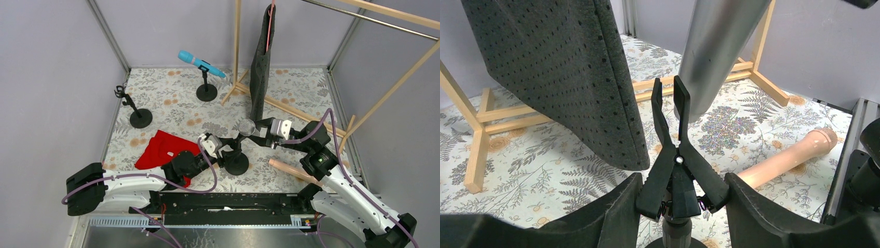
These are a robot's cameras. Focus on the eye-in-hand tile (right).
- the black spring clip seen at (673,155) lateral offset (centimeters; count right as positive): -0.7
